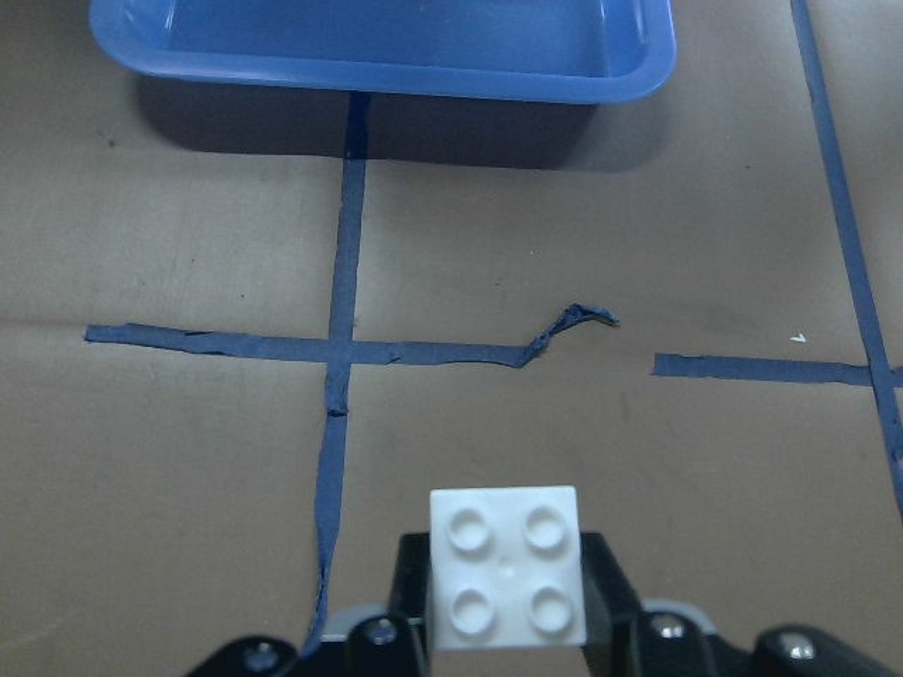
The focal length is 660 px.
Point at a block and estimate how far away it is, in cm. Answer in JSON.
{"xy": [502, 543], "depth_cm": 13.9}
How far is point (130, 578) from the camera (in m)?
0.236
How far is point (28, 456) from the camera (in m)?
0.248
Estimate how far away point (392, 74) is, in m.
0.283
